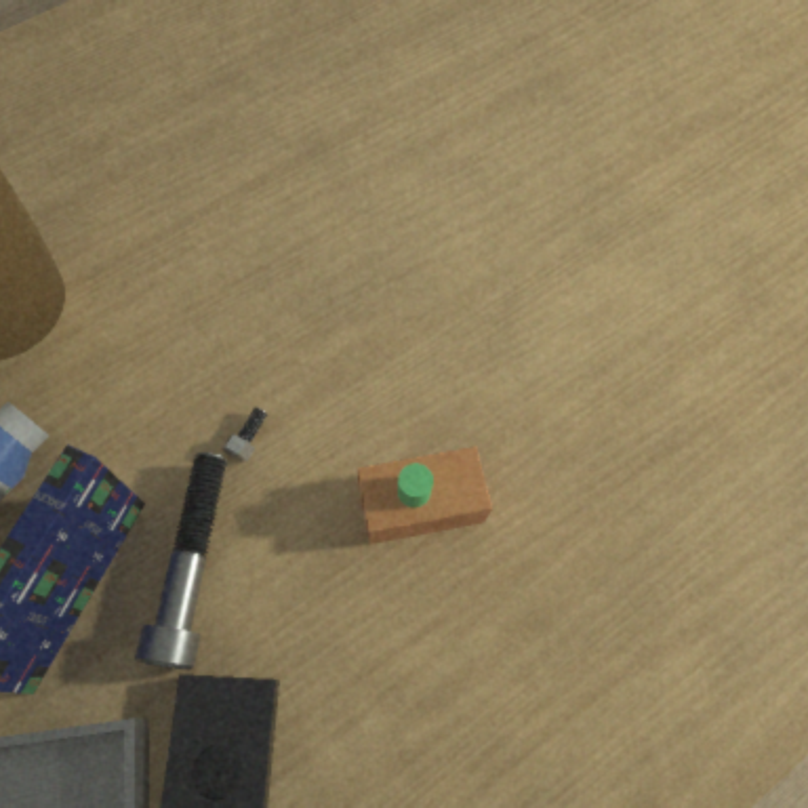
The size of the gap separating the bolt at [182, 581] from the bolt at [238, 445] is 0.5 centimetres.
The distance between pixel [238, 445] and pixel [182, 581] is 8.4 centimetres.
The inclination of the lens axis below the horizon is 67 deg.
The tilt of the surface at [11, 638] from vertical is 0 deg.
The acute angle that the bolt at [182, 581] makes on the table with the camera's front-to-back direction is 2 deg.
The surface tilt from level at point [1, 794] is 0 deg.
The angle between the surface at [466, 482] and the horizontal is 0 deg.
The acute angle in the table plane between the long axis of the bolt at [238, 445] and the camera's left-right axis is 64 deg.
